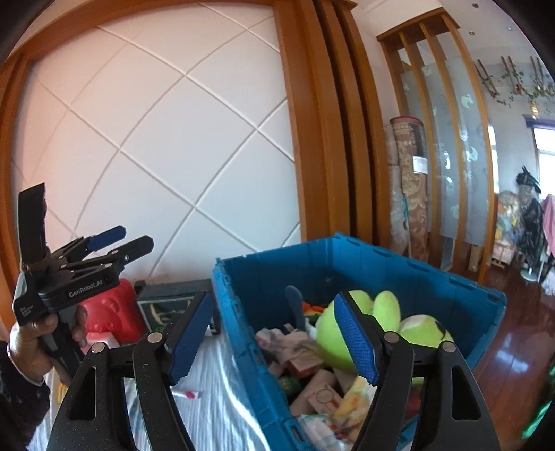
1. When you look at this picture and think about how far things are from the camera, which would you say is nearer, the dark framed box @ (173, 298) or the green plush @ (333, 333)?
The green plush sits closer.
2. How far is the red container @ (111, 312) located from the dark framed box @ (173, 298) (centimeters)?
roughly 24.8 cm
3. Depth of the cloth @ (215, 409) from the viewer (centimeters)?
Around 38.1 cm.
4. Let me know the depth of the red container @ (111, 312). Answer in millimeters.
541 mm from the camera.
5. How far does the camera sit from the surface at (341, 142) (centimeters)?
The surface at (341, 142) sits about 80.7 cm away.
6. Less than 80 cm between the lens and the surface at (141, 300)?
yes
